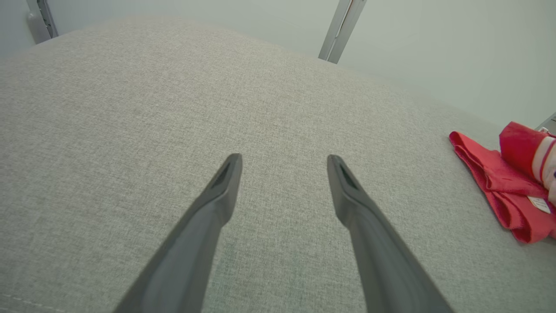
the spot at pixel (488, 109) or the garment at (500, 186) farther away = spot at pixel (488, 109)
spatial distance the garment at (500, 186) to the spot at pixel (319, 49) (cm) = 66
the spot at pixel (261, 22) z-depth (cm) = 70
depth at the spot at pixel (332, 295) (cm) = 15
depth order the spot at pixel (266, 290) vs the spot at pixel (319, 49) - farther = spot at pixel (319, 49)
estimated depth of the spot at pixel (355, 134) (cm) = 25
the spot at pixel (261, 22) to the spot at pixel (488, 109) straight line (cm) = 97
